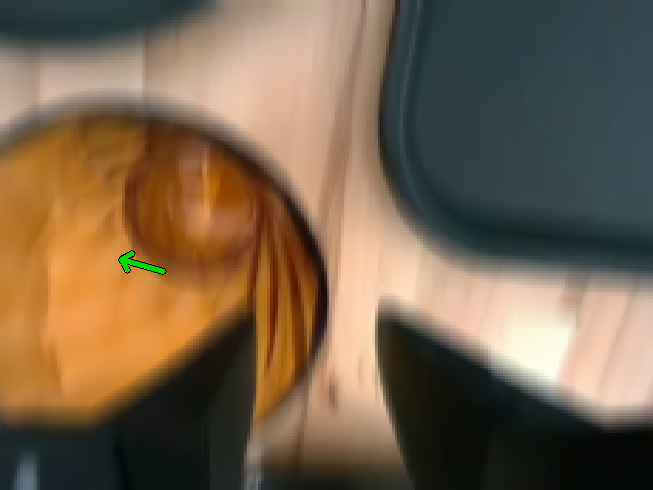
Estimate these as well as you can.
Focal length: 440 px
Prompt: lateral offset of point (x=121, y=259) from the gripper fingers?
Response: 8.9 centimeters to the left

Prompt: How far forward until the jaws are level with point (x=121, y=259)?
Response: 10.5 centimeters

